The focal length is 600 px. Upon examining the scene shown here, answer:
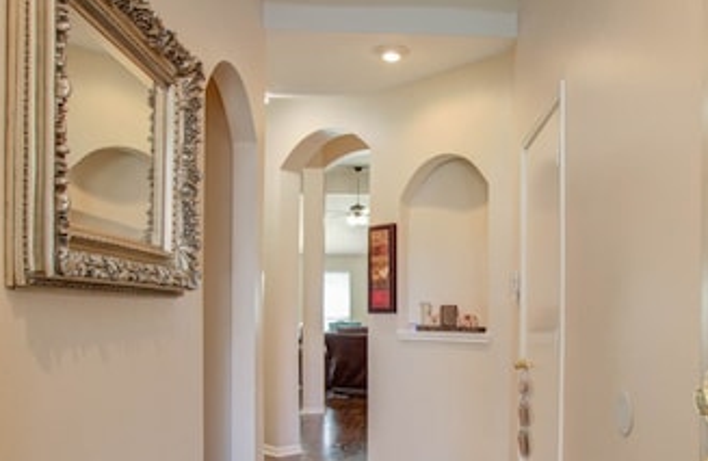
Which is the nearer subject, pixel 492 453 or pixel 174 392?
pixel 174 392

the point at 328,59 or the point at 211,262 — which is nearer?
the point at 211,262

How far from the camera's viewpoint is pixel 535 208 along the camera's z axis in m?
2.87

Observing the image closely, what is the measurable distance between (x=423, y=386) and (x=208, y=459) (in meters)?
1.51

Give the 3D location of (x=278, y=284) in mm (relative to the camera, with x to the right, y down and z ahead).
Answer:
(-634, 470, 4975)

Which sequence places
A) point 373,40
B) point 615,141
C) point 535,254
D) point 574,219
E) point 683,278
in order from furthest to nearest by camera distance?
point 373,40
point 535,254
point 574,219
point 615,141
point 683,278

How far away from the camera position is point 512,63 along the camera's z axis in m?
3.54

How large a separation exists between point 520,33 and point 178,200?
210 cm

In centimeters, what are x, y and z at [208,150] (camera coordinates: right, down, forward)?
(-75, -39, 314)

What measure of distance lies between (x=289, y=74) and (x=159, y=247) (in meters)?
2.35

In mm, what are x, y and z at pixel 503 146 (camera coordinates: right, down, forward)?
(856, -464, 3551)

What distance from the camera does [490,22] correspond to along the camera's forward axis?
3.27 meters

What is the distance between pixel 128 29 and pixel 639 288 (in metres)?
1.46

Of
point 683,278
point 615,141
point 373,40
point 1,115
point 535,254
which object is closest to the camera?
point 1,115

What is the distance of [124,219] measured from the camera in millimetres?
1562

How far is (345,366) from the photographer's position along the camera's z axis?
8187 mm

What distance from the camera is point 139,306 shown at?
1680 mm

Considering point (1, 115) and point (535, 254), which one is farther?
point (535, 254)

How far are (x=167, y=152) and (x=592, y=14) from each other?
56.3 inches

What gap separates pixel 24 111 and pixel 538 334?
2.22 metres

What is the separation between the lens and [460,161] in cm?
411

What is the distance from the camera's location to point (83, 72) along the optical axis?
137cm

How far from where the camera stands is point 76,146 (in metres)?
1.33
